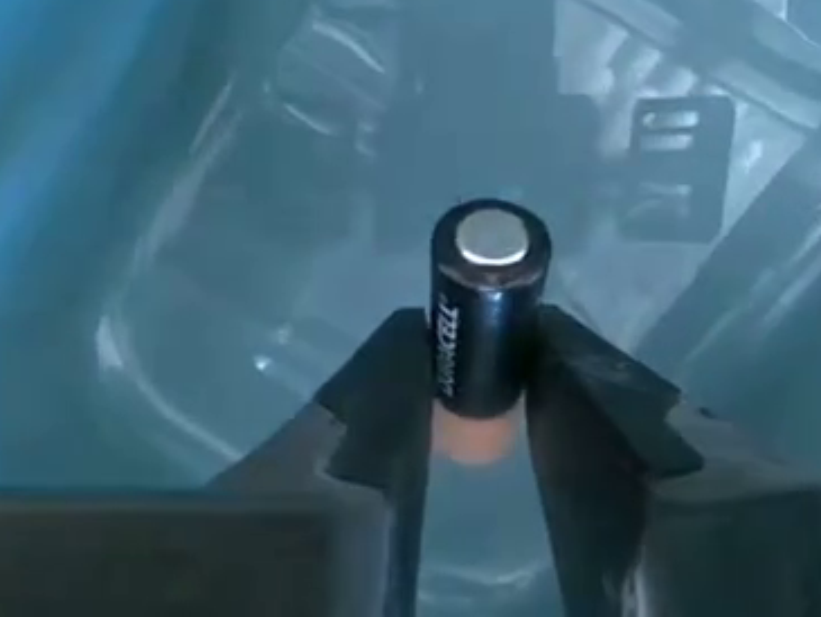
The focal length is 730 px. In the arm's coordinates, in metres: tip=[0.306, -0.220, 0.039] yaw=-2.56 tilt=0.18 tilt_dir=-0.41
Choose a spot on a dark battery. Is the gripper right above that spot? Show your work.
Dark battery: pixel (484, 314)
Where the gripper would land: (469, 344)
Offset right in the picture ≈ 0.002 m
Offset up in the picture ≈ 0.012 m
Picture right, in the arm's axes = (cos(yaw), sin(yaw)) = (cos(-2.56), sin(-2.56)) = (-0.836, -0.549)
Picture up, in the arm's axes = (-sin(yaw), cos(yaw)) = (0.549, -0.836)
Move = offset right · picture right + offset up · picture up = 0.002 · (-0.836, -0.549) + 0.012 · (0.549, -0.836) = (0.005, -0.011) m
Target = tip + move = (0.306, -0.220) + (0.005, -0.011) = (0.311, -0.231) m
Length of the move = √(0.005² + (-0.011)²) = 0.012 m
Lined up (within 0.02 m)? 0.012 < 0.02, so yes
